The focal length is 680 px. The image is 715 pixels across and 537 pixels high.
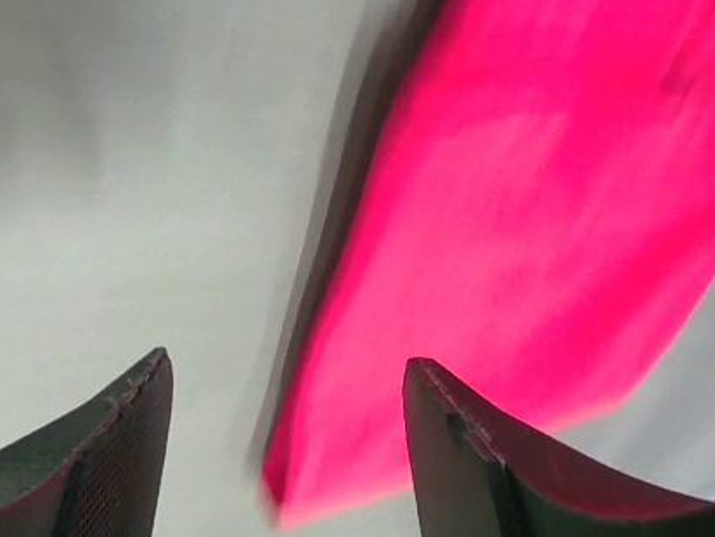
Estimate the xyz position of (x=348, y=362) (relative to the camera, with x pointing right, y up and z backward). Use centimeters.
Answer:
(-0.3, -3.5, -25.4)

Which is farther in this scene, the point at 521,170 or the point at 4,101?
the point at 521,170

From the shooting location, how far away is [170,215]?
0.189 meters

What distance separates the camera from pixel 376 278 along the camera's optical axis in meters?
0.233

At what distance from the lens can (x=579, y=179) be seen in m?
0.257

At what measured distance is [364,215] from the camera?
0.216 metres

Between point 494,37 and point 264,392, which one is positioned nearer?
point 494,37

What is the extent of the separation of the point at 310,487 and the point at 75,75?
0.632 ft

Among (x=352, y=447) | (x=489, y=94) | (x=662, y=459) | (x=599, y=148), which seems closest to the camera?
(x=489, y=94)

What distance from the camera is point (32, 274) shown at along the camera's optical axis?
178 millimetres

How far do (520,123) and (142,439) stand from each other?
6.12 inches

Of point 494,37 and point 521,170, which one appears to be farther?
point 521,170

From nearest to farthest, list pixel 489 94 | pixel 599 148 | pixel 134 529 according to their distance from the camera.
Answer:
pixel 134 529 < pixel 489 94 < pixel 599 148

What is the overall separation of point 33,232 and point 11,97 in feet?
0.123

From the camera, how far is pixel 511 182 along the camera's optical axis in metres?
0.235

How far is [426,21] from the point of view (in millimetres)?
195

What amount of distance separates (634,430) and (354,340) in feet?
1.096

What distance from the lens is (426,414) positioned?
0.120 m

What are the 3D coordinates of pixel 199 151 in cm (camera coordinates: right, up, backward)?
(-4.3, 3.2, -18.3)

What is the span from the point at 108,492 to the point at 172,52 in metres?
0.109

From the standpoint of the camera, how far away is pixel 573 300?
1.057 ft

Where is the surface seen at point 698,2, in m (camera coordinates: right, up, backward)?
(0.111, 0.087, -0.229)

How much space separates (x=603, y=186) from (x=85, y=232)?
0.193 metres
